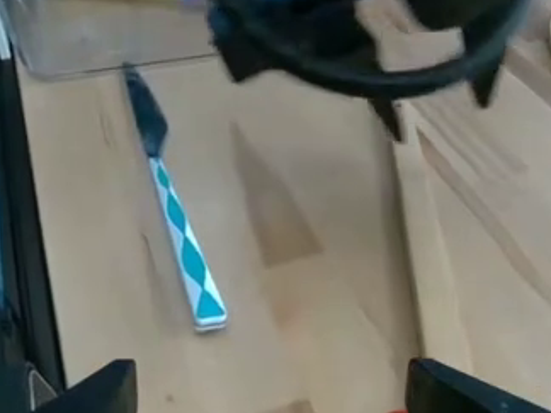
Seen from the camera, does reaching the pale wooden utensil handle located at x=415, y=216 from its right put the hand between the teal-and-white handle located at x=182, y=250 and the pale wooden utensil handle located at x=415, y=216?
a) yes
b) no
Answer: b
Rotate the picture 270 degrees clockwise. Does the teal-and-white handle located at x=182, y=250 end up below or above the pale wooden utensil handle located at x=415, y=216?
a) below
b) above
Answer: a
